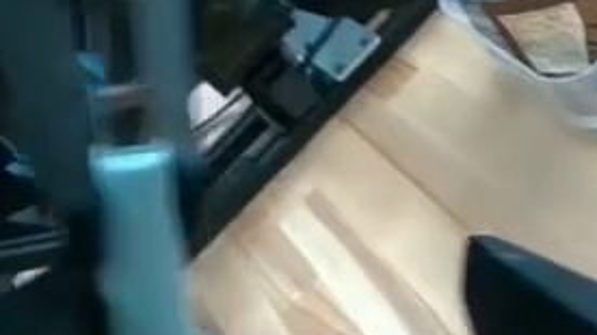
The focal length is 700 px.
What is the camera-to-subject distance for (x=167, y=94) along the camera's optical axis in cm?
8.9

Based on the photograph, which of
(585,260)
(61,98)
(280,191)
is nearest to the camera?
(61,98)

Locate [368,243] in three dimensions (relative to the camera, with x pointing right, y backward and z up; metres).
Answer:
(0.049, -0.519, -0.055)

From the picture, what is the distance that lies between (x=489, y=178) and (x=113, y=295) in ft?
1.415

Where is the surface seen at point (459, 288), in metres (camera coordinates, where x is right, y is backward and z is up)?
(0.102, -0.465, -0.078)

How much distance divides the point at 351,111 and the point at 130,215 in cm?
52.5

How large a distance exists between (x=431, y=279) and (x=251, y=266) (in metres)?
0.159

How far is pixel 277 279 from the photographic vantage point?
1.802 ft

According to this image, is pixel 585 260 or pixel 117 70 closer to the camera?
pixel 117 70

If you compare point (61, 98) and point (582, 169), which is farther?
point (582, 169)

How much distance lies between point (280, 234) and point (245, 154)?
0.290ft

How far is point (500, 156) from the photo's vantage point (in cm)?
49.6

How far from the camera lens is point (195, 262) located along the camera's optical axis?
61.2 cm

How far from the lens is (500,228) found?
467 millimetres

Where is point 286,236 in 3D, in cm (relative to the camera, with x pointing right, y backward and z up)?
(-1.1, -56.8, -5.5)

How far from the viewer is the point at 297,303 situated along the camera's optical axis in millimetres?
527

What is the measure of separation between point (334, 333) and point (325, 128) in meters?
0.187

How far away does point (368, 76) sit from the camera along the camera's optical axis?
1.996ft

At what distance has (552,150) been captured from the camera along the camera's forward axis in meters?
0.476

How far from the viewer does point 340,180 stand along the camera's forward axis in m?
0.567

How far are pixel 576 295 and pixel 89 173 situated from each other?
6.0cm

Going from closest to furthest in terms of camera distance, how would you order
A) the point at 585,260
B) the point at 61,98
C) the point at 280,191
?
1. the point at 61,98
2. the point at 585,260
3. the point at 280,191
